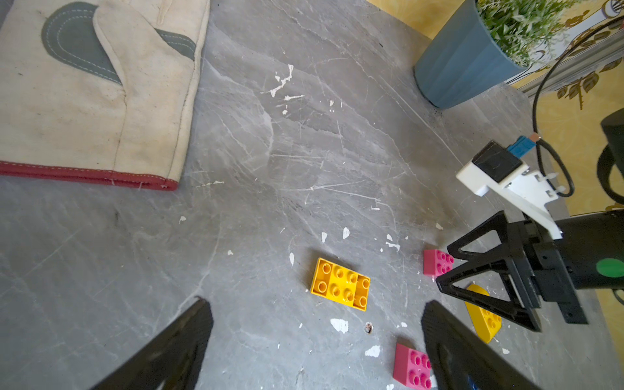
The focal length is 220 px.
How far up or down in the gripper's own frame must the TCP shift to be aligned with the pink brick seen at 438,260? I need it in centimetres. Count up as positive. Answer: -12.2
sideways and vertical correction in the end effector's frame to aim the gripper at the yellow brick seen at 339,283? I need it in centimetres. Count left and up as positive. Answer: (-2.5, -8.8)
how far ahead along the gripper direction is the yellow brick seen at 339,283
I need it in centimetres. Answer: 9.1
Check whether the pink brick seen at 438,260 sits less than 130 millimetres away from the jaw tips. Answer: No.
